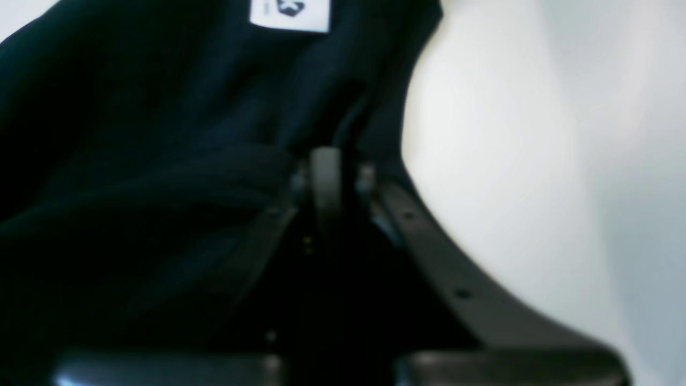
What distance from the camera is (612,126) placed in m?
0.11

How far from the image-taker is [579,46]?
0.12 m

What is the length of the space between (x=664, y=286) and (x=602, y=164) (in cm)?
4.6

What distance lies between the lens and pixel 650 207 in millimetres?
104

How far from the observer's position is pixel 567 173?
4.32 inches

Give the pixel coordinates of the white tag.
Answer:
(289, 13)

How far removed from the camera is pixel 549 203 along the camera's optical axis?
0.353ft

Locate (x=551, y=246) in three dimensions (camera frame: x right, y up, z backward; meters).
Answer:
(0.074, -0.019, -0.104)

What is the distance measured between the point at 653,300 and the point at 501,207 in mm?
57

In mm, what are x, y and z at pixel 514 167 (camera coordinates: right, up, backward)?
(65, 10, -111)

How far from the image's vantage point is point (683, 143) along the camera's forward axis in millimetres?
109

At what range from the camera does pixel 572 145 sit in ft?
0.37

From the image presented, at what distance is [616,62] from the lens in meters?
0.12

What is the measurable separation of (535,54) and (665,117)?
0.05 metres
